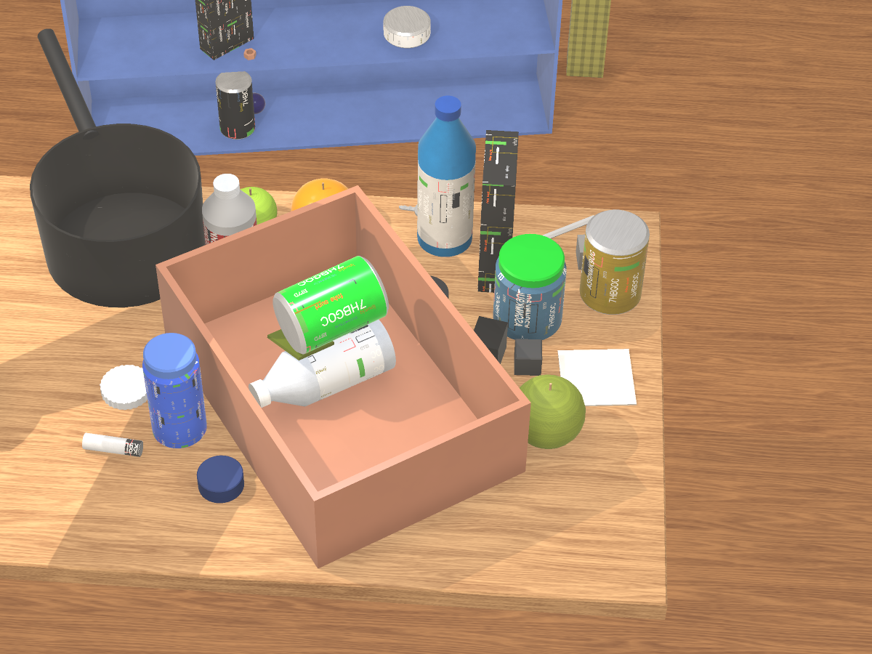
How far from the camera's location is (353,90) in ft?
12.038

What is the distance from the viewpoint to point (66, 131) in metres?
3.591

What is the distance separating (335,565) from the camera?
2036 mm

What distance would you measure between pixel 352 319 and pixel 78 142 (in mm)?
460

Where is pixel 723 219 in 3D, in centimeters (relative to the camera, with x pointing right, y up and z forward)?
(51.9, 19.3, 346.0)

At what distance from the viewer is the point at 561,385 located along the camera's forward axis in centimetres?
210.9

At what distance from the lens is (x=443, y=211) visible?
228.1cm

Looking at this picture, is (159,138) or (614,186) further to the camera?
(614,186)

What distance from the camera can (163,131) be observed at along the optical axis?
91.05 inches

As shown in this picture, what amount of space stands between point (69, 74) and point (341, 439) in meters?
0.595

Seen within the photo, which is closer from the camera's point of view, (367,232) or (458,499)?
(458,499)

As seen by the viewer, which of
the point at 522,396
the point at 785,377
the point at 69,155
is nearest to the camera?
the point at 522,396

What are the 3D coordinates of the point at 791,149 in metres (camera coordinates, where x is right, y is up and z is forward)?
(0.665, 0.332, 3.586)

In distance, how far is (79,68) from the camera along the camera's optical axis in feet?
11.164

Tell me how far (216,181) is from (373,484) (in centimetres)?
45.2

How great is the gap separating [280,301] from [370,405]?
0.586 feet

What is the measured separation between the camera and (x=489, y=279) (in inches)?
89.89
